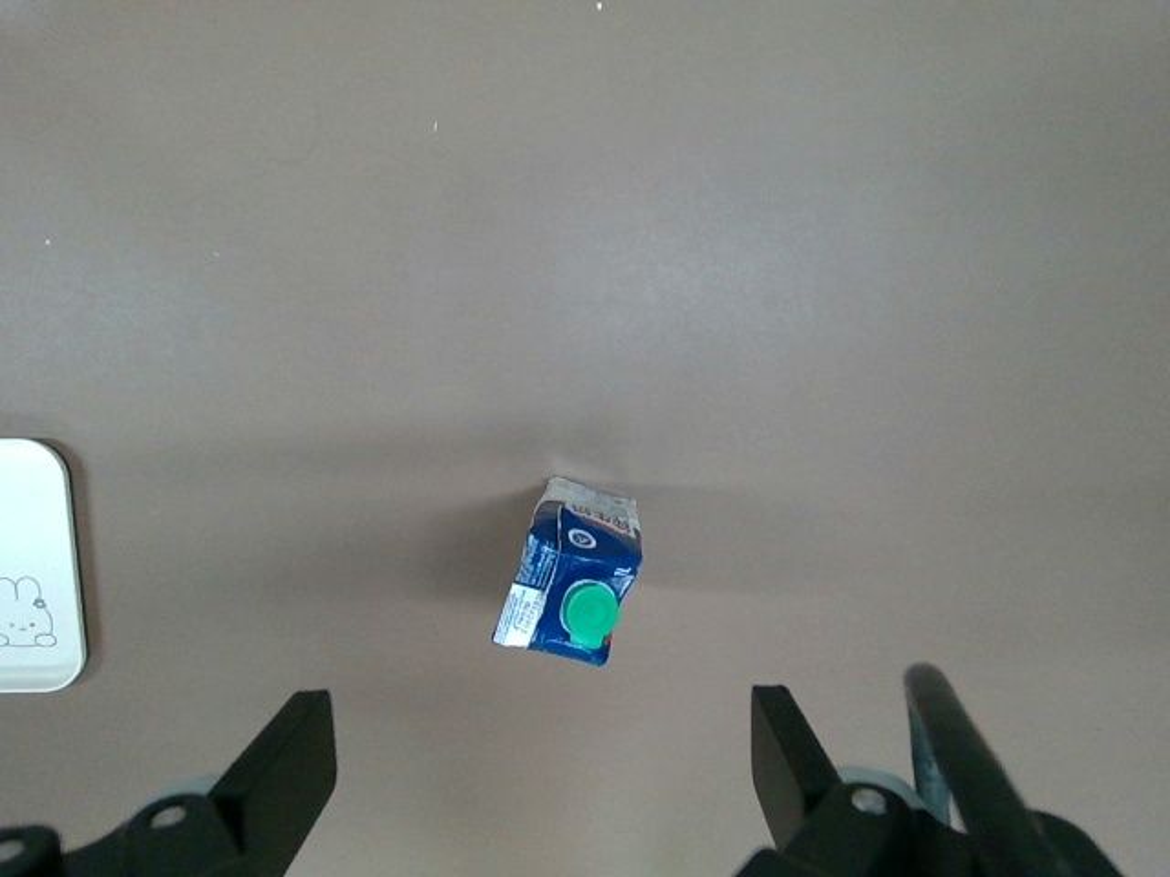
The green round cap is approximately three centimetres in width.
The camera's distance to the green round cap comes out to forty centimetres.
